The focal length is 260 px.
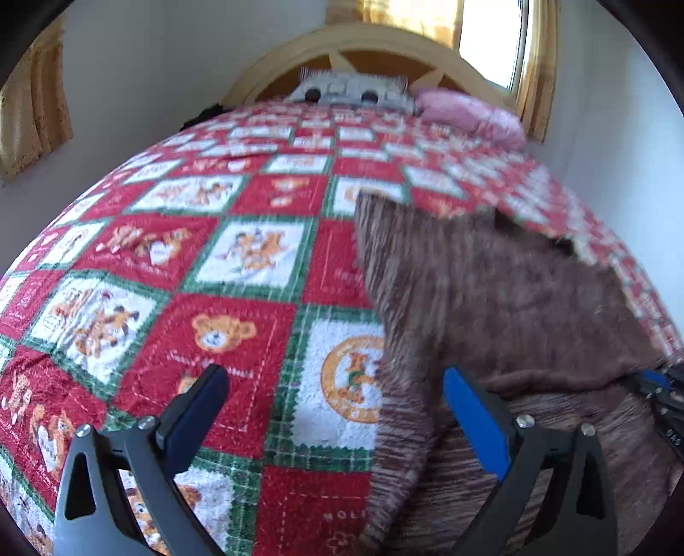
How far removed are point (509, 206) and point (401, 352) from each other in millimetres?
362

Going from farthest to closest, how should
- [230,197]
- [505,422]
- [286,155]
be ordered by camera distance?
[286,155]
[230,197]
[505,422]

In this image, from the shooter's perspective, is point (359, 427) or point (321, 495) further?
point (359, 427)

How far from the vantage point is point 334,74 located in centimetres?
100.4

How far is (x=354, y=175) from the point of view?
31.3cm

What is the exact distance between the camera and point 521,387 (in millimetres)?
117

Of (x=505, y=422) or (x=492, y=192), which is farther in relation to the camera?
(x=492, y=192)

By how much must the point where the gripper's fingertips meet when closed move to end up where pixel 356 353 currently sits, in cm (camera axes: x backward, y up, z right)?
(-0.8, 0.1, 1.2)

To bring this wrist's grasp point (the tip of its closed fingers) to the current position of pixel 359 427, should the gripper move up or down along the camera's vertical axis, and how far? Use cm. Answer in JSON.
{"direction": "down", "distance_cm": 2.8}

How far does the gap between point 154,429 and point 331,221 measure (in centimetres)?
20.3

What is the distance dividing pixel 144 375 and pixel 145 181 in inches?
13.15

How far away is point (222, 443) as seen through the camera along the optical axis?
0.097 metres

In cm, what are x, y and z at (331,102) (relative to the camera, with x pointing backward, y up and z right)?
(-99.6, 88.0, -1.6)

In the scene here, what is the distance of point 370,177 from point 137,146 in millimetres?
1646

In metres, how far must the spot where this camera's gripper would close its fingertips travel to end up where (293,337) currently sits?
0.027

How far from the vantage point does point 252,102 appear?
1.225 meters

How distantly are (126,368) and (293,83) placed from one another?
5.341 ft

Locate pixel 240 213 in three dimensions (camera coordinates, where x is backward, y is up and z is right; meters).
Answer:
(-0.230, 0.074, -0.090)

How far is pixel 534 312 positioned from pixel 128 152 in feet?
5.962

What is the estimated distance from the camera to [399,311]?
14.7 centimetres

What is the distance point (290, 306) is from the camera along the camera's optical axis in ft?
0.517

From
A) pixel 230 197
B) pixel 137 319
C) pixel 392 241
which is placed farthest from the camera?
pixel 230 197

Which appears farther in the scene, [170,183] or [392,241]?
[170,183]

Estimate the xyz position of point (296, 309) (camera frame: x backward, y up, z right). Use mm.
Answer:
(-156, -11, -23)

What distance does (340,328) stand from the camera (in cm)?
14.9

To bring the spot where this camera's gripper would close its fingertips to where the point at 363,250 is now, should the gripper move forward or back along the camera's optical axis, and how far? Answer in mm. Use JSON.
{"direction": "forward", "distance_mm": 53}

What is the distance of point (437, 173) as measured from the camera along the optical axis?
377 mm
